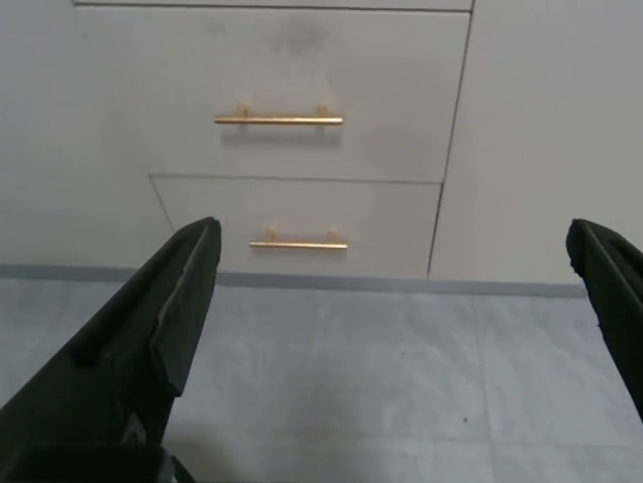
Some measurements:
**Question:** Estimate how far the point at 474,444 lies from the point at 467,359 in the physical scene. Report lengths in centimeters.
**Answer:** 13.1 cm

**Question:** Let me know the depth of the point at 441,331. Report lengths in centimeters.
**Answer:** 77.1 cm

**Question:** Tell me whether the point at 183,118 is closer to the camera than the point at 467,359. Answer yes or no.
**Answer:** yes

**Question:** How far is the point at 601,99 from me, looking through this camera in centimeters?
**Answer:** 52.1 cm

**Question:** How far away from the viewer does the point at 289,458 sit in centimeters?
**Answer:** 67.2 cm

**Question:** distance camera the point at 280,462
Report lengths in centimeters.
**Answer:** 66.9 cm

